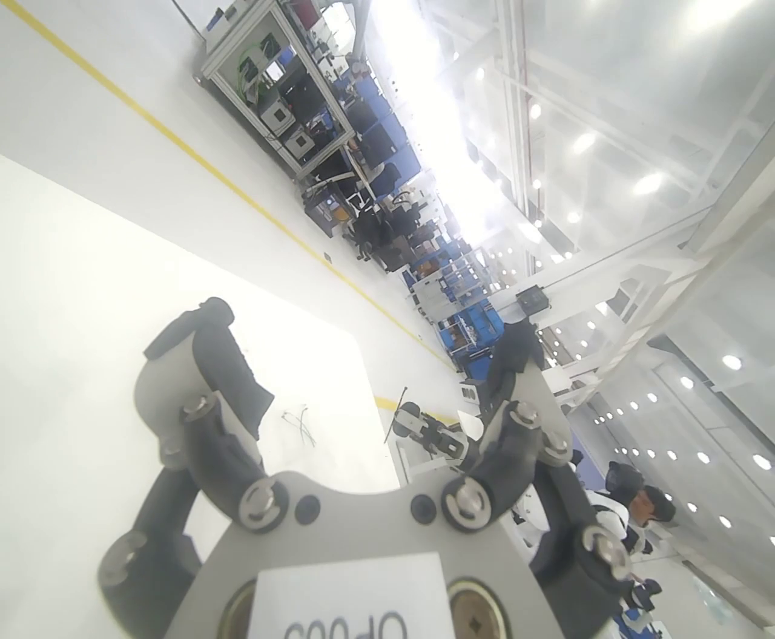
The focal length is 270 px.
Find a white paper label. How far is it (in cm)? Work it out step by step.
Position in the image: (389, 598)
Edge pixels: (255, 596), (447, 596)
Size in the image = 447 - 255 = 192 px
Physical size ~ 3.4 cm
Distance = focal length * physical size / size in the image = 270 * 3.4 / 192 = 4.8 cm
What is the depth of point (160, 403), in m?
0.079
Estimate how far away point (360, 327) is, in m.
2.933
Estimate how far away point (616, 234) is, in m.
4.976
